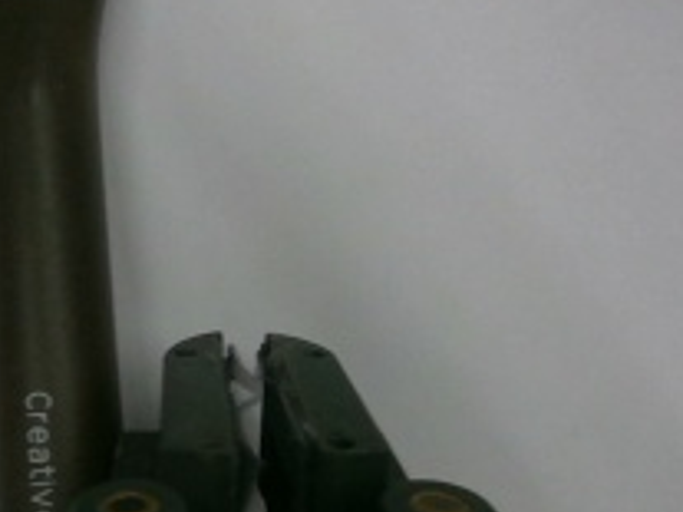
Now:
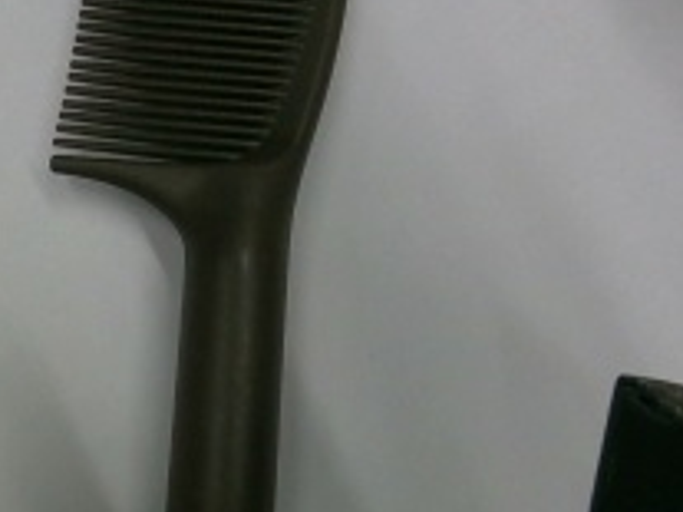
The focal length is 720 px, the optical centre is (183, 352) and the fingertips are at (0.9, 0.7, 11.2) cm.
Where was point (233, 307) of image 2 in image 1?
[31, 148]
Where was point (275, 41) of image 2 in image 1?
out of view
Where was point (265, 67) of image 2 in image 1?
out of view
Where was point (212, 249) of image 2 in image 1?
[2, 92]
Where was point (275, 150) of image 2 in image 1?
out of view
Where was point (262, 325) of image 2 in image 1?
[68, 165]
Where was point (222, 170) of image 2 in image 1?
[4, 2]
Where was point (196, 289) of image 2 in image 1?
out of view
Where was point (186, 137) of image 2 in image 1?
out of view
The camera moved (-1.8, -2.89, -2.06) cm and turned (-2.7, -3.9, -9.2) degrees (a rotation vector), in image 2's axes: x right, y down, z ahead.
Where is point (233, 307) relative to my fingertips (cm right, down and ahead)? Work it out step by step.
Match in image 1: (31, 148)
Lens distortion: small
With the camera's turn undone = (31, 148) rotated by (2.7, 3.9, 9.2) degrees = (117, 95)
Shift in y = 95 - 307 = -212 px
Pixels from centre = 95 - 352 = -257 px
Depth = (focal length * move down - pixels from centre * move ahead) / shift = (720 * (-2.89) - (-257) * (-2.06)) / (-212) = (-2080.8 - 529.42) / (-212) = -2610.22 / (-212) = 12.3 cm
Right of the camera = (x - centre x) * depth / focal length = (233 - 183) * 12.3 / 720 = 0.9 cm
Down from the camera = (y - centre y) * depth / focal length = (307 - 352) * 12.3 / 720 = -0.8 cm
Offset = (right, down, depth) - fingertips = (0.9, -0.8, 12.3) - (0.9, 0.7, 11.2) = (0.0, -1.5, 1.1) cm
Between the fingers? maybe
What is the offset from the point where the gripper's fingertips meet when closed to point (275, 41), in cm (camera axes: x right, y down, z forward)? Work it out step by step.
Match in image 1: out of view, so can't triangulate
Estimated depth: about 13.6 cm
Right of the camera = (x - centre x) * depth / focal length = (275 - 183) * 13.6 / 720 = 1.7 cm
Down from the camera = (y - centre y) * depth / focal length = (41 - 352) * 13.6 / 720 = -5.9 cm
Offset = (right, down, depth) - fingertips = (1.7, -5.9, 13.6) - (0.9, 0.7, 11.2) = (0.8, -6.6, 2.4) cm
Between the fingers? no
